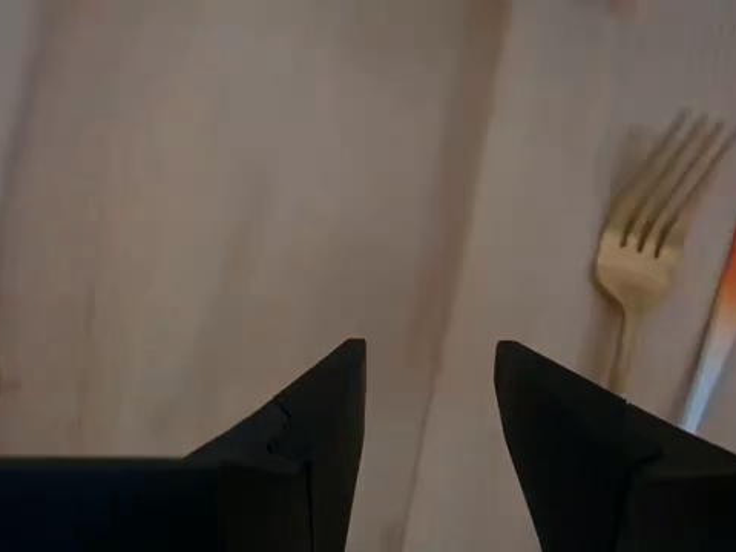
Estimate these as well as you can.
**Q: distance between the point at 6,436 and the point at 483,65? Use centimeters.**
Around 18.3 cm.

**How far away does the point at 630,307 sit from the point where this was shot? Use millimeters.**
Around 159 mm.

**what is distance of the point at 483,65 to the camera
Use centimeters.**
Around 15.6 cm.

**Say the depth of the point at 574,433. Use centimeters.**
Around 6.9 cm.

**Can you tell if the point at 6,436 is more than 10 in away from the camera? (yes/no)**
No.

